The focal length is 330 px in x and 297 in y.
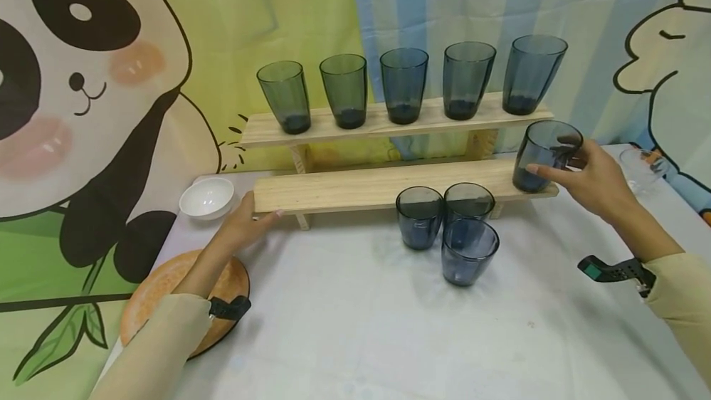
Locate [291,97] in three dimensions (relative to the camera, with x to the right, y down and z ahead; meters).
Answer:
(-0.106, -0.188, 0.539)

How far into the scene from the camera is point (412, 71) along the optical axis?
517mm

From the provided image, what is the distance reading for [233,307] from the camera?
477 millimetres

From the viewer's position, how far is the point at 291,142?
594mm

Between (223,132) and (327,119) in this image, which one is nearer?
(327,119)

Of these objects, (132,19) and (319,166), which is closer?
(132,19)

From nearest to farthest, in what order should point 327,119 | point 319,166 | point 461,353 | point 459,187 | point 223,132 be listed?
point 461,353 < point 459,187 < point 327,119 < point 223,132 < point 319,166

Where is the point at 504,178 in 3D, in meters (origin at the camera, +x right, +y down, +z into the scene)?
(0.265, -0.042, 0.597)

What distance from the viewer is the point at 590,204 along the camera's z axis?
45.0cm

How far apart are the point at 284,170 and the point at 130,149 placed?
1.042 ft

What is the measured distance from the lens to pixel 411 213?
54.1 centimetres

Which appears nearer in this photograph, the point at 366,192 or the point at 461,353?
the point at 461,353

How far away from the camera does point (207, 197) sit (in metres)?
0.697

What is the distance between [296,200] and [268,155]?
0.651 feet

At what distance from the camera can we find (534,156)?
50.1 centimetres

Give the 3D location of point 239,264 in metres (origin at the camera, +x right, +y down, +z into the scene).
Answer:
(-0.210, 0.130, 0.608)

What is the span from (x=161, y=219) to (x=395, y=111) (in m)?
0.525

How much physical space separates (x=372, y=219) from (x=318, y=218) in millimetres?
110

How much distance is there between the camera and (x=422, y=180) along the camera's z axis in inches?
24.35

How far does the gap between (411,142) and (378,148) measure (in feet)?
0.253

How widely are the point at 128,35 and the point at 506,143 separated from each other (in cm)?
76.3

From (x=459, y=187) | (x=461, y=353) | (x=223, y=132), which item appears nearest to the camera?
(x=461, y=353)

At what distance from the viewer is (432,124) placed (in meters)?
0.575
